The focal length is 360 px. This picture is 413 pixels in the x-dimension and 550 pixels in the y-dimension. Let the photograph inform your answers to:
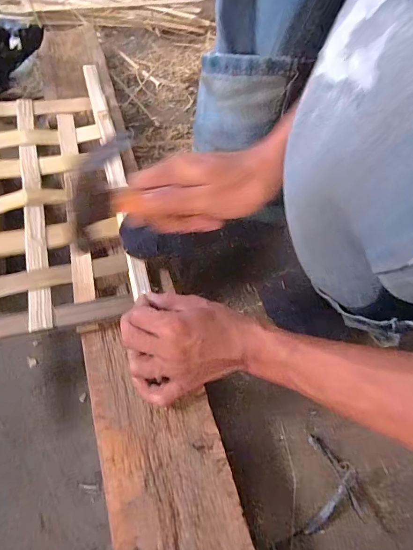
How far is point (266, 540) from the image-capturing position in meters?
0.367

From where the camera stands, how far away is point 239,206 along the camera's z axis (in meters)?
0.284

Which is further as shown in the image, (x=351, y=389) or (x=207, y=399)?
(x=207, y=399)

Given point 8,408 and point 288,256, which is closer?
point 8,408

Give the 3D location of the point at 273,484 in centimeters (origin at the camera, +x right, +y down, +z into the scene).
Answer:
(6.3, 20.4, 39.4)

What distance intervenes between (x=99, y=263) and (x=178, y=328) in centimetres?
13.3

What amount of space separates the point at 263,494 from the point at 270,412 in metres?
0.077

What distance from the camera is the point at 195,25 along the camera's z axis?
0.718 metres

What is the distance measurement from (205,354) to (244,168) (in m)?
0.168

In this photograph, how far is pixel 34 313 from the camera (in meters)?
0.359

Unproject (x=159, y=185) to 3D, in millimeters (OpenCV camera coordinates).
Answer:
(-39, -74, 286)

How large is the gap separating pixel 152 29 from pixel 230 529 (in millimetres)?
826

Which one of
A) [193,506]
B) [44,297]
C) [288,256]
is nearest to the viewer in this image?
[193,506]

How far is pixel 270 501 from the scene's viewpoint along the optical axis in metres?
0.385

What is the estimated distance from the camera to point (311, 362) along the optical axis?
324 millimetres

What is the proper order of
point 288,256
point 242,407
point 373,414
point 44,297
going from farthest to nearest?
point 288,256, point 242,407, point 44,297, point 373,414

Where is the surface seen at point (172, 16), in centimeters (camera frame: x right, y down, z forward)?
(-7.3, -54.9, 70.8)

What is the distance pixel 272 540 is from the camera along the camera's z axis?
14.48 inches

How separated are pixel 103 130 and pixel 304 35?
0.280 metres

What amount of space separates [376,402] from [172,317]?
0.172 metres

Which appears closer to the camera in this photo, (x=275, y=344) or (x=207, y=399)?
(x=275, y=344)

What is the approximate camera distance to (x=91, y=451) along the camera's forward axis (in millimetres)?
377

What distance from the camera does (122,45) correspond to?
67.2cm
